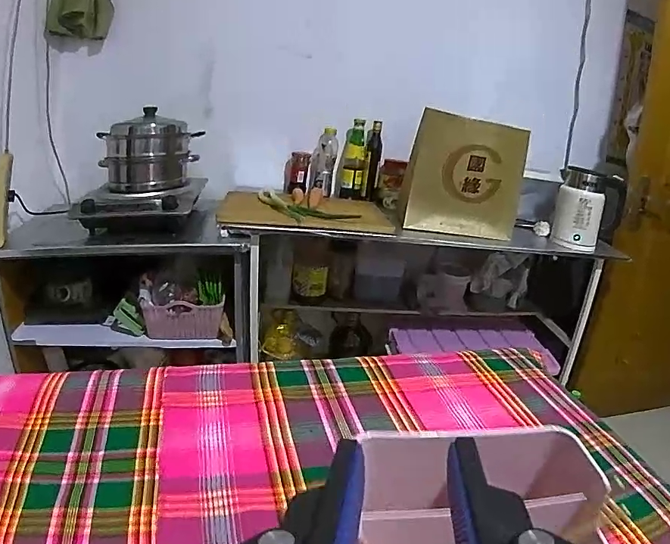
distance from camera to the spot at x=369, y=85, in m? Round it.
I'd say 1.44 meters.

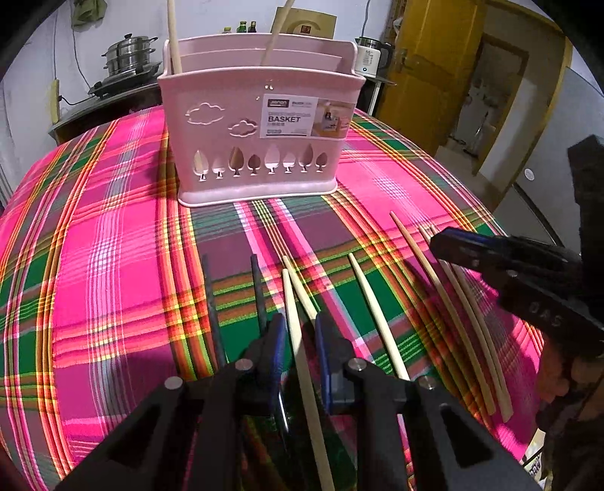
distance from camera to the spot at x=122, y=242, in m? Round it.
I'd say 0.14 meters.

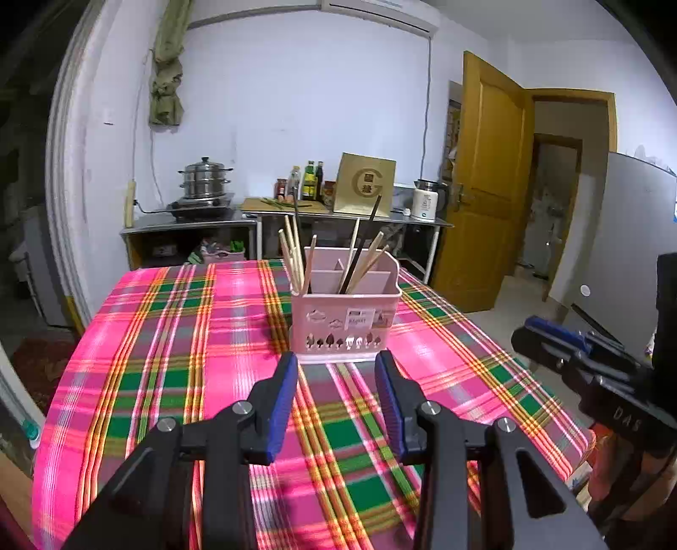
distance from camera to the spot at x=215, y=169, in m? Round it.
I'd say 1.14 meters.

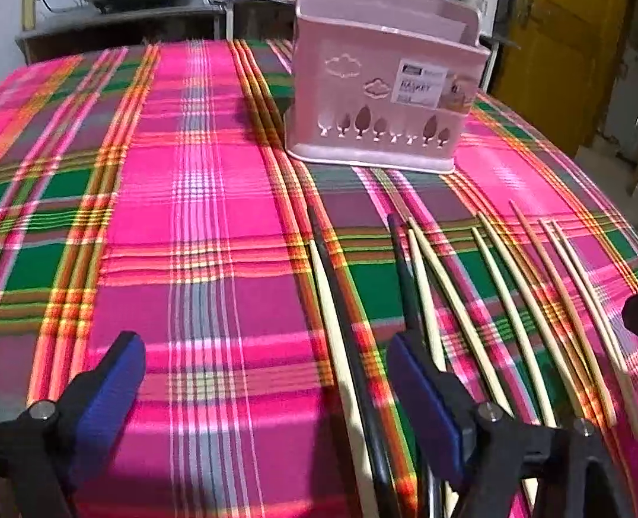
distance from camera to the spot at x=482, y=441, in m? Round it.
I'd say 0.07 meters.

